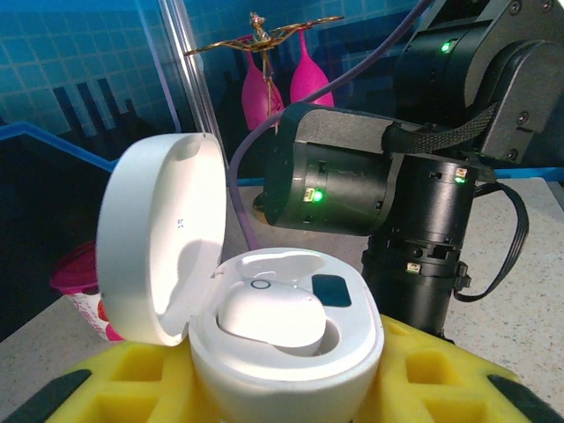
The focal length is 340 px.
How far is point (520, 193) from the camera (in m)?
0.540
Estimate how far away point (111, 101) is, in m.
0.628
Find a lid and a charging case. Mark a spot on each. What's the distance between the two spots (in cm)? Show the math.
Lid: pixel (161, 224), depth: about 7.5 cm
Charging case: pixel (165, 284), depth: about 7.3 cm
Offset in the image plane: about 1.3 cm
Depth offset = 7.5 - 7.3 = 0.2 cm
Straight-line distance = sqrt(offset in the image plane^2 + depth offset^2) = sqrt(1.3^2 + 0.2^2) = 1.3 cm
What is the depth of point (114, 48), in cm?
63.0
